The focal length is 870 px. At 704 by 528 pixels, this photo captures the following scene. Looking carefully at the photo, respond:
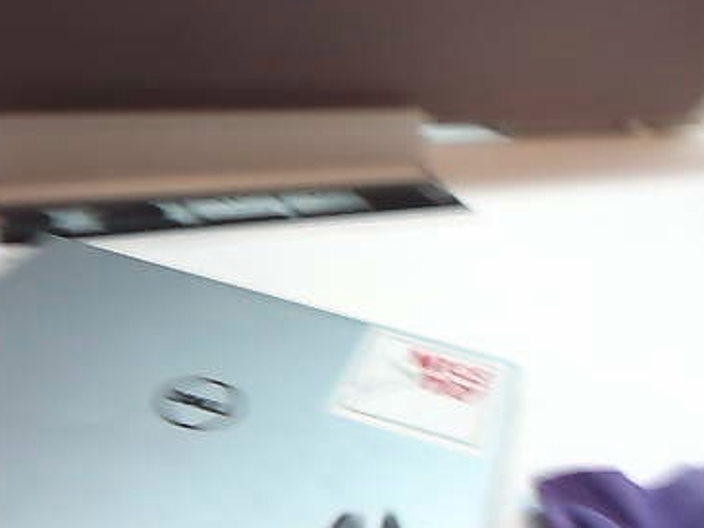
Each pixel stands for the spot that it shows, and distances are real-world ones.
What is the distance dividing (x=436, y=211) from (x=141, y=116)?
0.257 metres

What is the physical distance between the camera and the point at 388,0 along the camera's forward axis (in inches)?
30.49

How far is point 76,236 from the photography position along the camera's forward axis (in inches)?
25.95

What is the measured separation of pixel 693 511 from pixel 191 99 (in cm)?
51.9

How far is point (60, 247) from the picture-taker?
0.600 meters

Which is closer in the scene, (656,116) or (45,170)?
(45,170)

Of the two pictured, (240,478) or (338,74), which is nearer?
(240,478)

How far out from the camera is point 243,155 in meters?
0.770

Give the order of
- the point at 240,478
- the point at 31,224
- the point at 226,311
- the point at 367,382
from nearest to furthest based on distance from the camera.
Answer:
1. the point at 240,478
2. the point at 367,382
3. the point at 226,311
4. the point at 31,224

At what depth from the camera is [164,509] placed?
0.421m

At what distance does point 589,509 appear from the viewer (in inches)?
18.26

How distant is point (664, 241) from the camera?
2.543ft

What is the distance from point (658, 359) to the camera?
2.008 feet

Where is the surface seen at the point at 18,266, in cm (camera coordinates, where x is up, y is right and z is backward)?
(-0.1, -20.4, -57.3)

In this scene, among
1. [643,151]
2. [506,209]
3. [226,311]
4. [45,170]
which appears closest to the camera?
[226,311]

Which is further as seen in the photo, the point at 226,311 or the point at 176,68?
the point at 176,68

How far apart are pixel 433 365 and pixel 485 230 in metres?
0.237

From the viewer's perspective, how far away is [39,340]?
20.24 inches

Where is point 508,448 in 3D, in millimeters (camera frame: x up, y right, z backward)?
(-108, 91, -514)

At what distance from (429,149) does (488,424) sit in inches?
17.45

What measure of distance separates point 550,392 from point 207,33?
407 millimetres

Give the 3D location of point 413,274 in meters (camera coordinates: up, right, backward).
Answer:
(-0.008, 0.047, -0.670)

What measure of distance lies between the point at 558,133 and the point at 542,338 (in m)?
0.425
